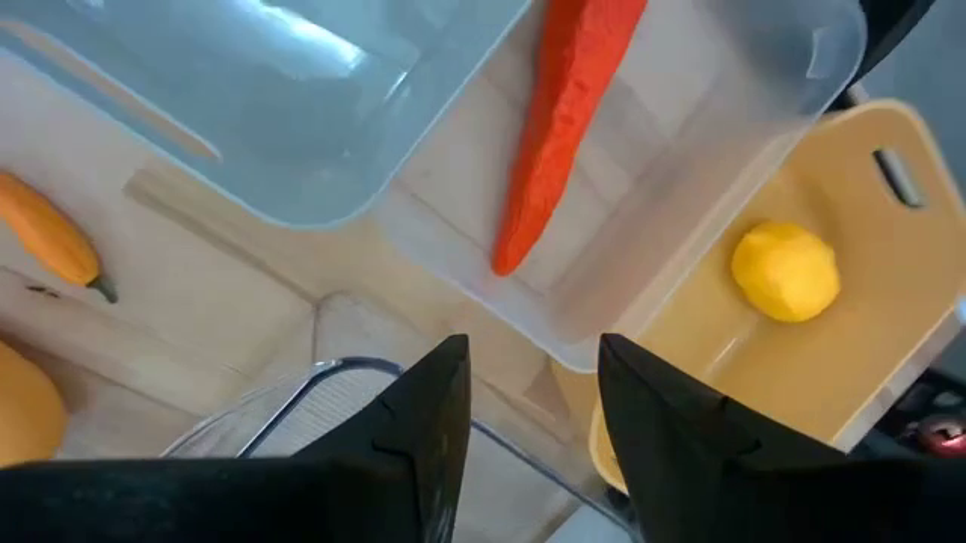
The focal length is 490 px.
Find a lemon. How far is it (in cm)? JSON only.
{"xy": [785, 272], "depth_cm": 26.4}
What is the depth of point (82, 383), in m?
0.211
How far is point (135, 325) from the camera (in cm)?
21.0
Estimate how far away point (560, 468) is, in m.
0.309
